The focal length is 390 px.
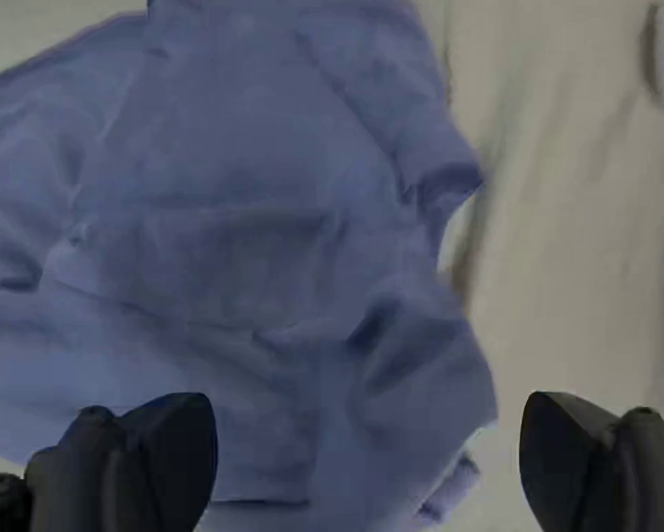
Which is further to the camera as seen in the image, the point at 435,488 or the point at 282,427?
the point at 282,427

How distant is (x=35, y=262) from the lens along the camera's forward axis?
211 millimetres

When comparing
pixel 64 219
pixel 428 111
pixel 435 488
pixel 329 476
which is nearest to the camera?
pixel 435 488

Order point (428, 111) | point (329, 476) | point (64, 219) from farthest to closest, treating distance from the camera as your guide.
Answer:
point (64, 219), point (428, 111), point (329, 476)

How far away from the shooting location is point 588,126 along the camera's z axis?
0.603 feet

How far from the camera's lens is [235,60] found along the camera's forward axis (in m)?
0.23

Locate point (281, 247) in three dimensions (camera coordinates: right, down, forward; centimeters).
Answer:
(-2.7, -1.0, 21.0)

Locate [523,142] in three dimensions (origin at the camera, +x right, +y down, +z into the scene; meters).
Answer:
(0.101, -0.064, 0.186)

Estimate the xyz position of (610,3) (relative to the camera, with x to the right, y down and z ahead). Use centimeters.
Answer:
(21.9, -20.5, 21.2)

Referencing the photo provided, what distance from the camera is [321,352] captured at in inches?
7.14

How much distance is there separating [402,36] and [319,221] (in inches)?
5.09

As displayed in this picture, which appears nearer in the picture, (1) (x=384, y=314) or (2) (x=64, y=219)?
(1) (x=384, y=314)

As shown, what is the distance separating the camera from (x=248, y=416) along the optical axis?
0.18 metres

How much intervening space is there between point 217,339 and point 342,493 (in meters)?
0.09

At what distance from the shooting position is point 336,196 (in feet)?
0.63

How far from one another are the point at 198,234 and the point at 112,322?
0.07 metres

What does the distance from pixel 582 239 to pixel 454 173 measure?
73 millimetres

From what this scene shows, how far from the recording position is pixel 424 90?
0.654ft

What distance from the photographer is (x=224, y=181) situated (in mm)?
204

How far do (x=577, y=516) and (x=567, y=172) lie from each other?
0.17 m

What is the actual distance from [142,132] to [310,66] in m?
0.12

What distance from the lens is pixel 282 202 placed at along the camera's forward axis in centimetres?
19.7

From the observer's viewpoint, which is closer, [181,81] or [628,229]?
[628,229]
